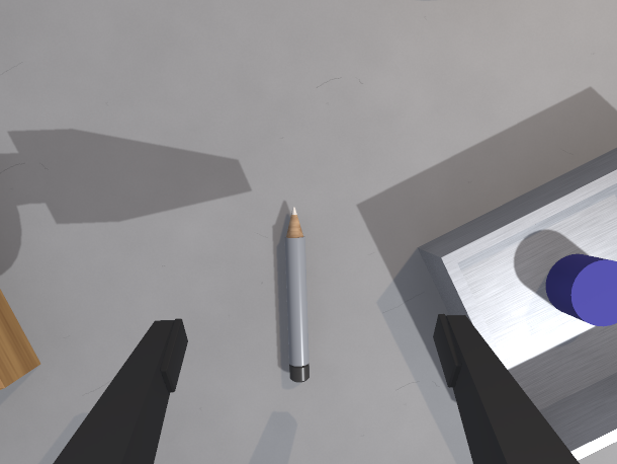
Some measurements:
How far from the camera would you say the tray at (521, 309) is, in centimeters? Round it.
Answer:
22 cm.
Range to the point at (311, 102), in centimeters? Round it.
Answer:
21 cm.
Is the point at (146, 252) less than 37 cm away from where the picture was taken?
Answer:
Yes.
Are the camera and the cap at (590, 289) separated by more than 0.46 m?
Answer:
No.
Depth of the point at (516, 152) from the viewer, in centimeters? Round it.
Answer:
22 cm.
